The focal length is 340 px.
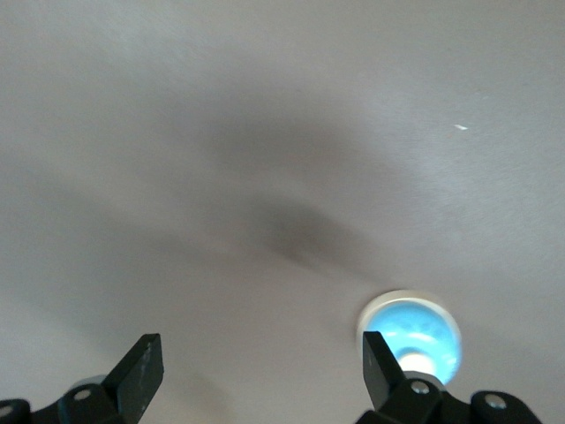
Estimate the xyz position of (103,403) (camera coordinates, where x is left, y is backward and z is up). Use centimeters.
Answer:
(5.3, -9.9, -5.5)

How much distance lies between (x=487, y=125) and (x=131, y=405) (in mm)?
232

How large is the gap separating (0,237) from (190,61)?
228 millimetres

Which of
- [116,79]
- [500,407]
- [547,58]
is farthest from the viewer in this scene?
[116,79]

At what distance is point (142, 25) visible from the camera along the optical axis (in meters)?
0.237

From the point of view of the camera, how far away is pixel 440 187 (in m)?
0.217

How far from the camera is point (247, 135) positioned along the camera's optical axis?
23.6 cm

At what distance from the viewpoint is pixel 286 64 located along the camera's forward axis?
0.732ft

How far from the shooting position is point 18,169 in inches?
10.90

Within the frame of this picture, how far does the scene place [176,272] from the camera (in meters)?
0.265

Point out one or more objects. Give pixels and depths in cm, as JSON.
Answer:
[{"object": "small bell", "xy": [410, 334], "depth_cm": 20.2}]

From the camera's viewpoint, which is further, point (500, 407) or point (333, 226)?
point (333, 226)

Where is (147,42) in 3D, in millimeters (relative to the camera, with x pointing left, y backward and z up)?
(96, -239, 120)

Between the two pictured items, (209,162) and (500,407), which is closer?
(500,407)

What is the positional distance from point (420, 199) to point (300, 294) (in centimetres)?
10.6

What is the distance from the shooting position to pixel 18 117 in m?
0.268

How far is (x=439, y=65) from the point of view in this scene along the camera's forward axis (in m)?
0.206

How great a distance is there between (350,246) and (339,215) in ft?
0.075
